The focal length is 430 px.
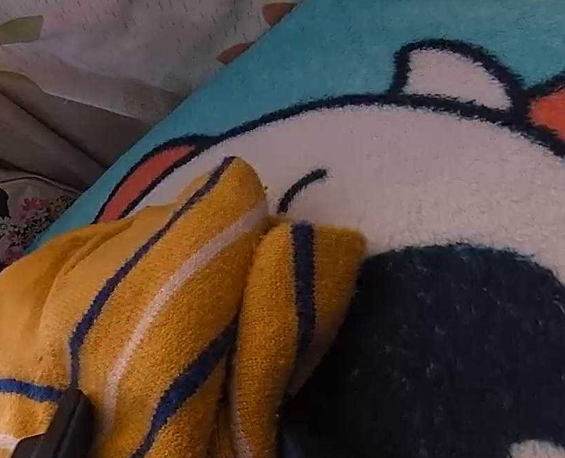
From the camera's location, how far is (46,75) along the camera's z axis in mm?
250

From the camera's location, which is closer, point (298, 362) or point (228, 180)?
point (298, 362)

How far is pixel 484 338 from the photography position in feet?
0.321

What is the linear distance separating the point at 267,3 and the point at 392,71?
0.105m

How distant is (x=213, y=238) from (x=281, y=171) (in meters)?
0.078

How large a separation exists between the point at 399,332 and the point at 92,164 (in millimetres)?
380

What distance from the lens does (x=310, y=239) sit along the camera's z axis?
112mm

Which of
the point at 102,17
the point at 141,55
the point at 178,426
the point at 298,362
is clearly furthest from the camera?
the point at 141,55

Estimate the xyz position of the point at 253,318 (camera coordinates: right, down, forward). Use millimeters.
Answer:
(-7, 21, 98)

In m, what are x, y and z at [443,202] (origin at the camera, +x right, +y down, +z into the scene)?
(0.050, -0.009, 0.124)

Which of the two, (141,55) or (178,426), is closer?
(178,426)

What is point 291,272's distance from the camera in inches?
4.13

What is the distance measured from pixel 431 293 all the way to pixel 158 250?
0.251ft

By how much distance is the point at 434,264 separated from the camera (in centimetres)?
11.7

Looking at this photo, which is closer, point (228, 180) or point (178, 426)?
point (178, 426)

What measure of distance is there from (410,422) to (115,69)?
0.266 m

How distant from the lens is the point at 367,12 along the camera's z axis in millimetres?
187

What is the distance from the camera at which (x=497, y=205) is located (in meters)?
0.111

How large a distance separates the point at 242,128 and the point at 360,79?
70mm

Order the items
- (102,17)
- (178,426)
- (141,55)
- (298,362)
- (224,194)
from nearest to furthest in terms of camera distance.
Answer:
(178,426), (298,362), (224,194), (102,17), (141,55)

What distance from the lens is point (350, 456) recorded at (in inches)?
4.08

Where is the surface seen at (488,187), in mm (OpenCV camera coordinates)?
(62, -14, 116)

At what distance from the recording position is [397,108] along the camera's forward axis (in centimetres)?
15.3
